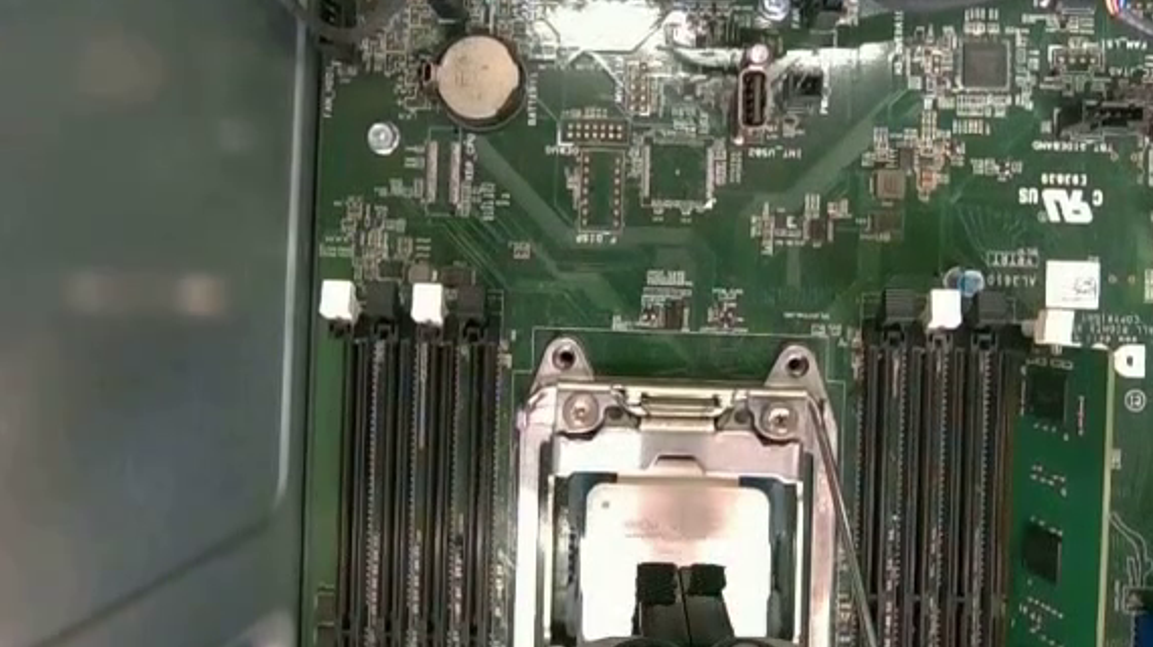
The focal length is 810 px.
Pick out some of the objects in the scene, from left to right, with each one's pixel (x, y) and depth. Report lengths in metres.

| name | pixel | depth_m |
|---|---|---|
| metal screw | [383, 138] | 0.195 |
| metal screw | [581, 411] | 0.188 |
| metal screw | [779, 419] | 0.187 |

